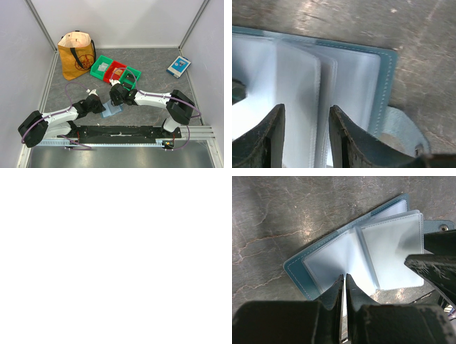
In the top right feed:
Operator: How far to go forward till I'm level with the card holder at x=298, y=81? No need to be exact. Tell me briefly.
Robot: Roughly 3 centimetres.
